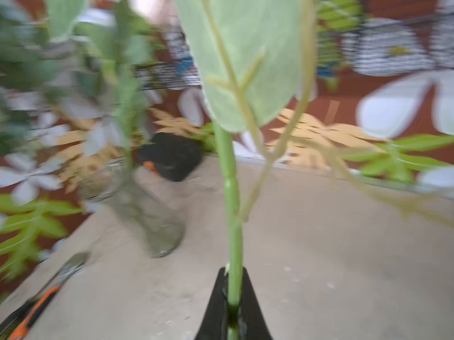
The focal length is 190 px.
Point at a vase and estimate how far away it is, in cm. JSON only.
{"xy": [110, 188], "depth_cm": 32.1}
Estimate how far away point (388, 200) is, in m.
0.39
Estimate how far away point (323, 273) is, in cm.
33.1
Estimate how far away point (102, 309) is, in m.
0.40
